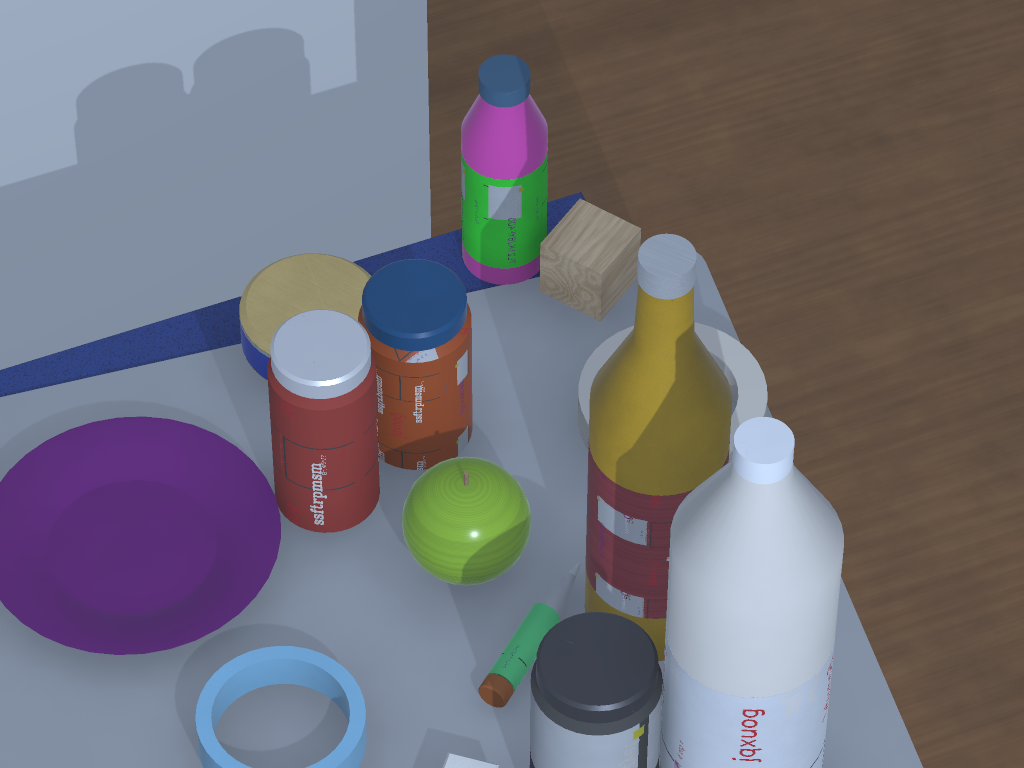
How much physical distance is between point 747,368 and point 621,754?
1.105 ft

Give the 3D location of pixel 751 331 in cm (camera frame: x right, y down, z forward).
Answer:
(19.0, -4.2, 354.0)

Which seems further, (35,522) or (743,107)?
(743,107)

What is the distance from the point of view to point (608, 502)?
94.50 inches

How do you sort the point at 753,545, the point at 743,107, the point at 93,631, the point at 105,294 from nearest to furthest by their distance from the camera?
the point at 753,545
the point at 93,631
the point at 105,294
the point at 743,107

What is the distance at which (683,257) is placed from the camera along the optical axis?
2284mm

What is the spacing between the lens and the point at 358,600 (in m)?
2.519

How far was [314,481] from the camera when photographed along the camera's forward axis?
2507 millimetres

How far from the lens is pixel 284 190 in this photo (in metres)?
3.059

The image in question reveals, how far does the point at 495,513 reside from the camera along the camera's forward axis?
248.2 centimetres

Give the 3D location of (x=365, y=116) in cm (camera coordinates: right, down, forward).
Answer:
(-10.0, -18.2, 303.5)

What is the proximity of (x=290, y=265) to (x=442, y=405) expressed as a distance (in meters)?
0.158

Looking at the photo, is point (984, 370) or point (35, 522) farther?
point (984, 370)

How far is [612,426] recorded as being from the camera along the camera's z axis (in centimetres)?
235.4

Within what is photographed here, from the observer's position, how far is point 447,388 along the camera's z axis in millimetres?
2524

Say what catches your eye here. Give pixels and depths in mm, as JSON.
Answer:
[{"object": "plate", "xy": [134, 535], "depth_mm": 2543}, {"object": "marker", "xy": [525, 644], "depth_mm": 2479}]

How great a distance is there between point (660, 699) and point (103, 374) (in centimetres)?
45.9

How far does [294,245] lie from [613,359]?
2.569ft
